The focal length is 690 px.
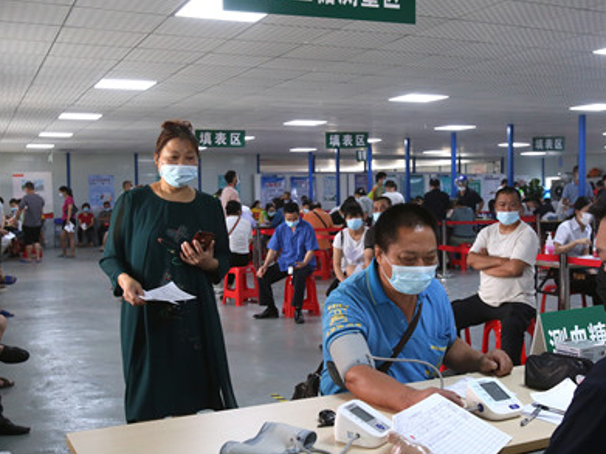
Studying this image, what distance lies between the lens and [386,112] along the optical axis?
1242cm

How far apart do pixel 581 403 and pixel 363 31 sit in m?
5.40

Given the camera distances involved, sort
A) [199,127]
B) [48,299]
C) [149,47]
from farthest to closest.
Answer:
[199,127], [48,299], [149,47]

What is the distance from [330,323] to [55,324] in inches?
237

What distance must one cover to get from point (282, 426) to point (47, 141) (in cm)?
1768

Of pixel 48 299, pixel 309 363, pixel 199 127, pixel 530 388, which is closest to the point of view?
pixel 530 388

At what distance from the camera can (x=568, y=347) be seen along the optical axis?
2.56 meters

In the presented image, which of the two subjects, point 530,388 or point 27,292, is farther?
point 27,292

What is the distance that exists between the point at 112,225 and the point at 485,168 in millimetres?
30276

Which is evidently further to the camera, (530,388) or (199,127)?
(199,127)

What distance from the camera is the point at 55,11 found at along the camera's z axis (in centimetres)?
533

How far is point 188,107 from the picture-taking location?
11427 millimetres

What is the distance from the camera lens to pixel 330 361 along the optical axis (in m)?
2.28

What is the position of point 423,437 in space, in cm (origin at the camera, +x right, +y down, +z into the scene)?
(31, 53, 174)

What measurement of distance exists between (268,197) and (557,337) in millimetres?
19575

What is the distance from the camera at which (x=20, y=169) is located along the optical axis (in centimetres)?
2174

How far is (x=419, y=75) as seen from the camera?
27.7ft

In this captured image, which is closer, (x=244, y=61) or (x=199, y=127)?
(x=244, y=61)

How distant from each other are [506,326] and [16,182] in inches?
785

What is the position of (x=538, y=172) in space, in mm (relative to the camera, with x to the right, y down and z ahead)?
(10530, -2426, 30517)

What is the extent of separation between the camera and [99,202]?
2268cm

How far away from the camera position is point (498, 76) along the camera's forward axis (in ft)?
28.4

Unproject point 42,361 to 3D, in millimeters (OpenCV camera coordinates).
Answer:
(-2184, 1133, 5923)
